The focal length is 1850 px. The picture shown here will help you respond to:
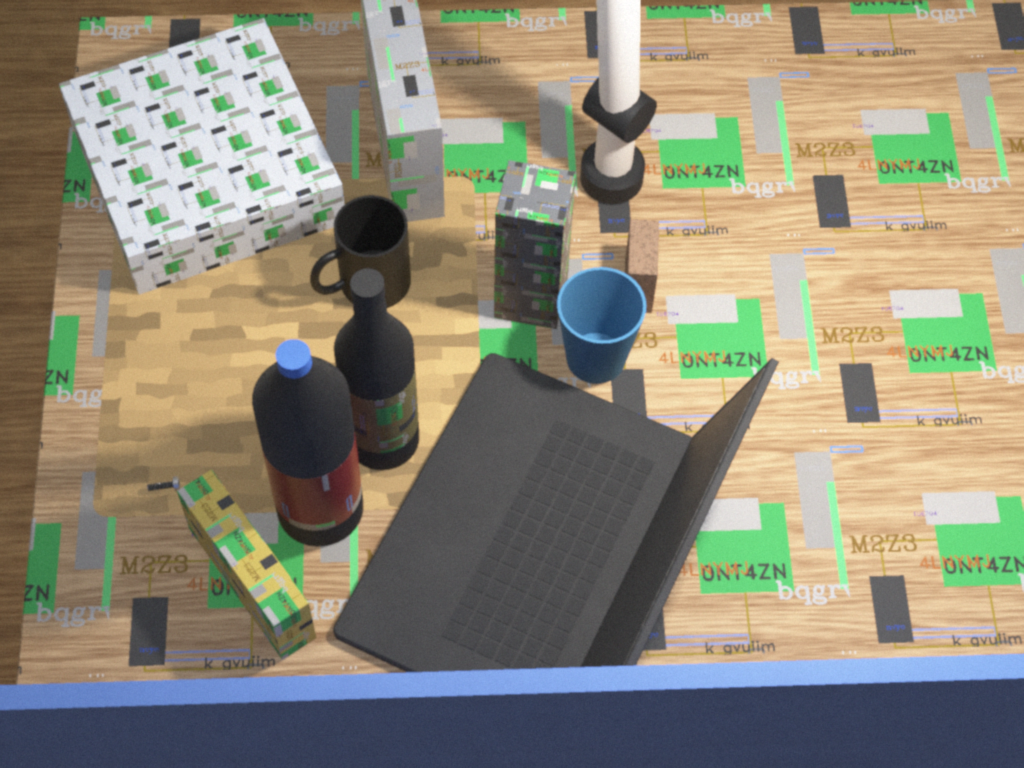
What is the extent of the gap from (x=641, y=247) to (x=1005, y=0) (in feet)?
2.01

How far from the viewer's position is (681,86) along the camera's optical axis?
2.13 m

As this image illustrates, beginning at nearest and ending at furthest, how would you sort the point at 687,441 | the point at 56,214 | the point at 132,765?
the point at 132,765
the point at 687,441
the point at 56,214

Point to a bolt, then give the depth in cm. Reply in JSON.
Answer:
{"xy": [165, 485], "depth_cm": 186.4}

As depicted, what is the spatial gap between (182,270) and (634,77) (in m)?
0.52

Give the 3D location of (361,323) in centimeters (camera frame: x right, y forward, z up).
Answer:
(-13.7, 167.7, 5.5)

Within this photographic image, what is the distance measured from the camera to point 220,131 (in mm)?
1997

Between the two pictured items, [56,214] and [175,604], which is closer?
[175,604]

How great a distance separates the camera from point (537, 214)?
5.909ft

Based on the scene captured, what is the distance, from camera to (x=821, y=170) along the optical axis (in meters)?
2.08

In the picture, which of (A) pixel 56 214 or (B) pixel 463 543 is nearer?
(B) pixel 463 543

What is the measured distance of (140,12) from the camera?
323.6cm

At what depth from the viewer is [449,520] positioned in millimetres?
1848

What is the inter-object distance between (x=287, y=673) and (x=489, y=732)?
33.4cm

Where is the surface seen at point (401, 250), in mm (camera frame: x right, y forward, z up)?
(-114, 1907, 138)

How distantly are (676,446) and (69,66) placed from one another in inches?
66.88

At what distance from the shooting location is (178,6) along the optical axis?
3.24 metres

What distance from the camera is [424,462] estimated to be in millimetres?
1892
